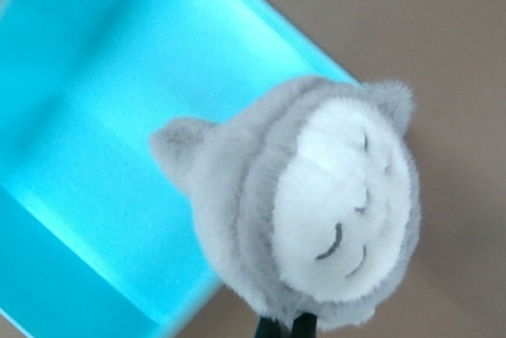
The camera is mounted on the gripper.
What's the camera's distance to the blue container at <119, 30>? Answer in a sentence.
The z-distance from the camera to the blue container at <119, 30> is 16.1 inches.
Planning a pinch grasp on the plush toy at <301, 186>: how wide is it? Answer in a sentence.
From the image, the width of the plush toy at <301, 186> is estimated at 2.7 inches.
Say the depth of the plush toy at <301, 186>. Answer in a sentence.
The camera's distance to the plush toy at <301, 186> comes out to 5.1 inches.
